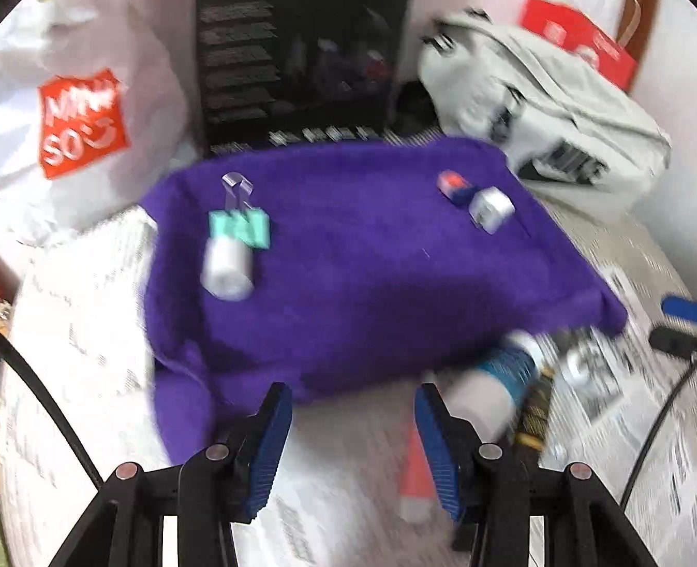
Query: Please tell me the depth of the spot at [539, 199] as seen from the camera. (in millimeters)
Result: 345
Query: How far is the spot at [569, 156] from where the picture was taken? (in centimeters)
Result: 28.2
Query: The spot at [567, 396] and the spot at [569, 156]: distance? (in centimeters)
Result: 27.0
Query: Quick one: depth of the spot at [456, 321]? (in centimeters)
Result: 20.9
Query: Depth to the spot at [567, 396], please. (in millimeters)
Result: 183
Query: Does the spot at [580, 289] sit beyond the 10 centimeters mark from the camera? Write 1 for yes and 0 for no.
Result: 1
